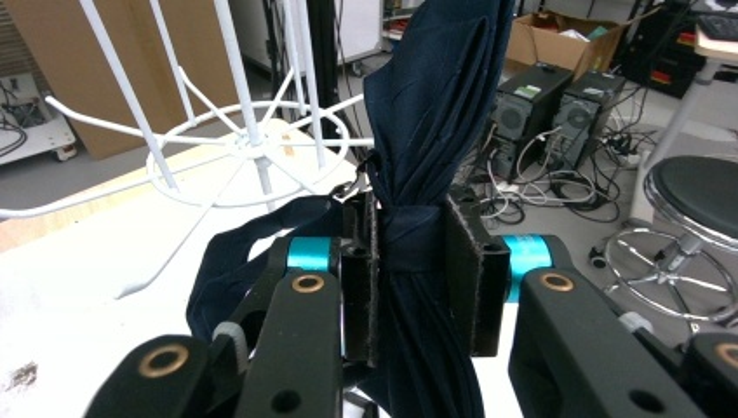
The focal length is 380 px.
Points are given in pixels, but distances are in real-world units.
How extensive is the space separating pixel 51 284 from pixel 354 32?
2.19 m

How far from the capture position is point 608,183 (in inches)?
61.65

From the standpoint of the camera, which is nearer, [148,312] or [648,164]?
[148,312]

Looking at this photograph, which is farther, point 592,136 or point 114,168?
point 114,168

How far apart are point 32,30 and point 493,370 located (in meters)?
1.84

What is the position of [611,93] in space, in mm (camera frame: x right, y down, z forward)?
(927, -439, 1436)

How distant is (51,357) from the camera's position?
32.0 cm

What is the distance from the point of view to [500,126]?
1.47 m

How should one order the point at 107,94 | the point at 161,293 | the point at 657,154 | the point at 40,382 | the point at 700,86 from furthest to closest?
1. the point at 107,94
2. the point at 657,154
3. the point at 700,86
4. the point at 161,293
5. the point at 40,382

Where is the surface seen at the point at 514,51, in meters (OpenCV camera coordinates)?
(0.896, -0.967, 2.326)

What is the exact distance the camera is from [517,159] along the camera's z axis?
4.936 ft

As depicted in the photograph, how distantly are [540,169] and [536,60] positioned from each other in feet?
3.27

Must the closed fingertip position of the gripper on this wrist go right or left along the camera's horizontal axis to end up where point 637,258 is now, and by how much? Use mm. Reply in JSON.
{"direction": "right", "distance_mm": 857}

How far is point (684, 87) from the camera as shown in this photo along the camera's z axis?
2.12m

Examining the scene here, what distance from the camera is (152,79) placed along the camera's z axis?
5.443 ft

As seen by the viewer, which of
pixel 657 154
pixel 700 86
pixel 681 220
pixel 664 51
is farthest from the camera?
pixel 664 51

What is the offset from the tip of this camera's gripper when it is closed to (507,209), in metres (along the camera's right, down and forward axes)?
(0.514, 0.001, 1.321)

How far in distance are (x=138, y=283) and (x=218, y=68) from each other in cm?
168.6

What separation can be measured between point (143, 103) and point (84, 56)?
26.9 centimetres

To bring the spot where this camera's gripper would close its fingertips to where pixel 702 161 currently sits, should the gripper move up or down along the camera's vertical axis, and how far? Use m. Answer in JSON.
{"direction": "up", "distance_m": 0.124}

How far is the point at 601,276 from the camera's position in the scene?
46.90 inches

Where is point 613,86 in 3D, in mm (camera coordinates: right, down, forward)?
(961, -479, 1477)

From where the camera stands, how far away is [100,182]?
1565mm

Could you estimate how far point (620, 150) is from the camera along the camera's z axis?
5.567 feet

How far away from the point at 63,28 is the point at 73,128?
395 mm

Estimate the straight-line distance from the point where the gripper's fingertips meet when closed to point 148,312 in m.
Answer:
0.34

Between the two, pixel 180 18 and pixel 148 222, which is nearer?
pixel 148 222
